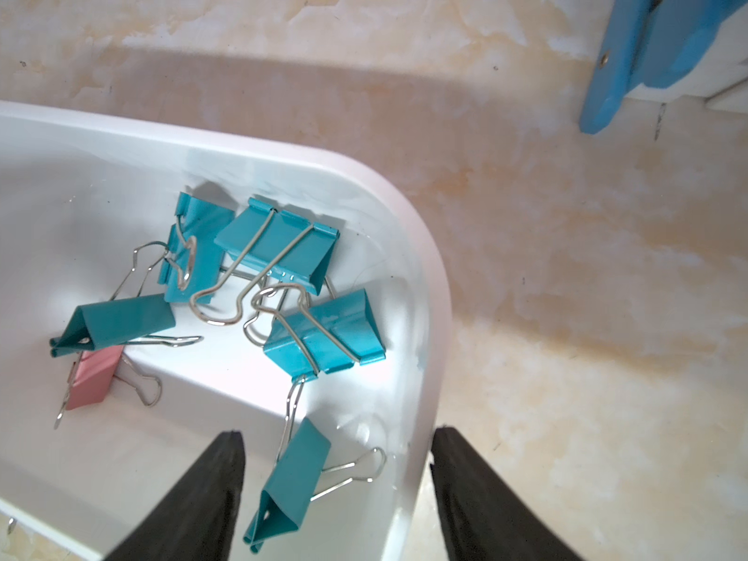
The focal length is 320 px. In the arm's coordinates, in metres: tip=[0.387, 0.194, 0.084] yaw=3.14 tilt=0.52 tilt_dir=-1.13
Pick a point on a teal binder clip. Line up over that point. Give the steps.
Teal binder clip: at (201, 219)
Going straight down, the gripper lands at: (365, 379)
Gap right in the image ≈ -0.091 m
Gap up in the image ≈ 0.082 m
Image right, in the arm's axes = (cos(yaw), sin(yaw)) = (cos(3.14), sin(3.14)) = (-1.000, 0.002)
Image up, in the arm's axes = (-sin(yaw), cos(yaw)) = (-0.002, -1.000)
Move = gap right × image right + gap up × image up = -0.091 × (-1.000, 0.002) + 0.082 × (-0.002, -1.000) = (0.091, -0.082) m
Goal = tip + move = (0.387, 0.194) + (0.091, -0.082) = (0.478, 0.112) m
Length of the move = √(0.091² + (-0.082)²) = 0.122 m
Lined up before moving (within 0.02 m)? 0.122 ≥ 0.02, so no
